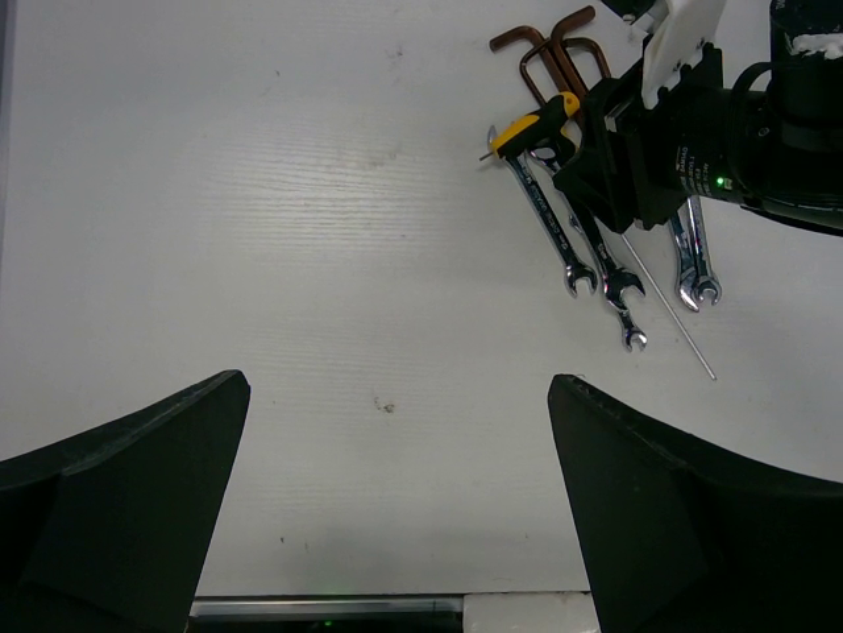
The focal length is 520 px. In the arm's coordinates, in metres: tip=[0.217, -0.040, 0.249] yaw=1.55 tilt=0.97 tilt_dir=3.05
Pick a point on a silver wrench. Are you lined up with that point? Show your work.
Silver wrench: pixel (706, 289)
Where the gripper would land if lowered straight down: (378, 372)
Error right in the image ≈ 0.255 m
Error up in the image ≈ 0.065 m
Image right, in the arm's axes = (cos(yaw), sin(yaw)) = (cos(1.55), sin(1.55)) = (0.021, 1.000)
Image up, in the arm's axes = (-sin(yaw), cos(yaw)) = (-1.000, 0.021)
Move = error right × image right + error up × image up = 0.255 × (0.021, 1.000) + 0.065 × (-1.000, 0.021) = (-0.060, 0.256) m
New position = tip + move = (0.217, -0.040) + (-0.060, 0.256) = (0.157, 0.216) m
Distance to move = √((-0.060)² + 0.256²) = 0.263 m
Lined up (within 0.02 m)? 0.263 ≥ 0.02, so no
